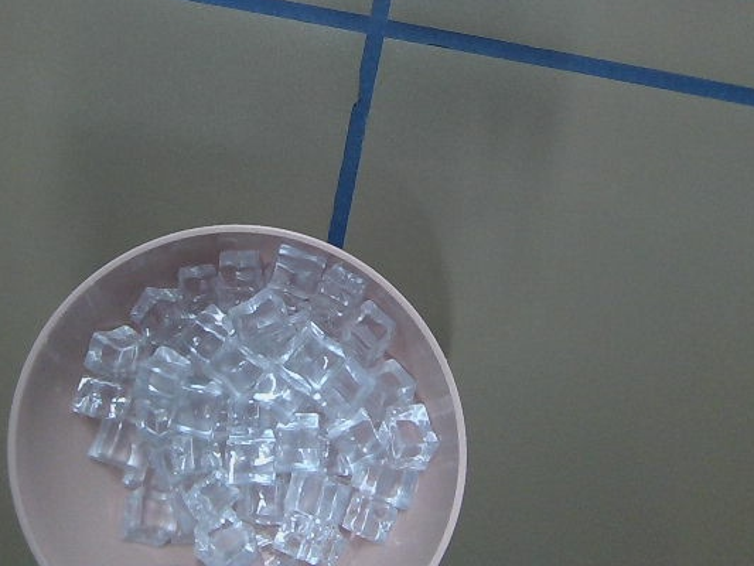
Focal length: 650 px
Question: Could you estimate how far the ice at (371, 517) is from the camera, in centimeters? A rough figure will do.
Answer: roughly 33 cm

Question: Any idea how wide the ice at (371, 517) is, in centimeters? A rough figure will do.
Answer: roughly 2 cm

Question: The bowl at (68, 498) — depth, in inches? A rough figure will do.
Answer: roughly 13 in

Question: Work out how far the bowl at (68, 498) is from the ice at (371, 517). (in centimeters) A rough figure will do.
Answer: roughly 15 cm

